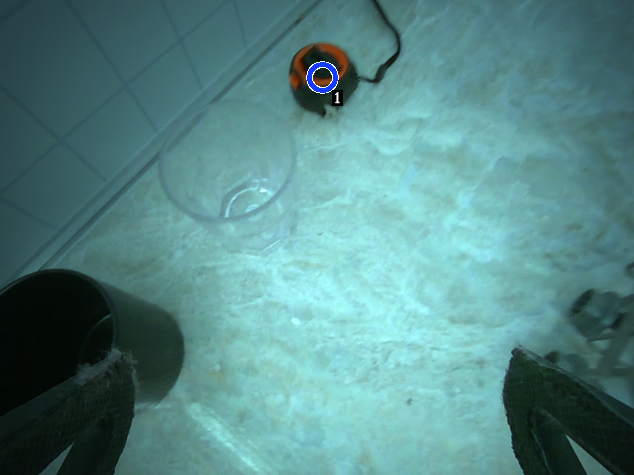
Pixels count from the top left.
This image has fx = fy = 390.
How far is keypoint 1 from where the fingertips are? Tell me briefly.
Around 27.8 cm to keypoint 1.
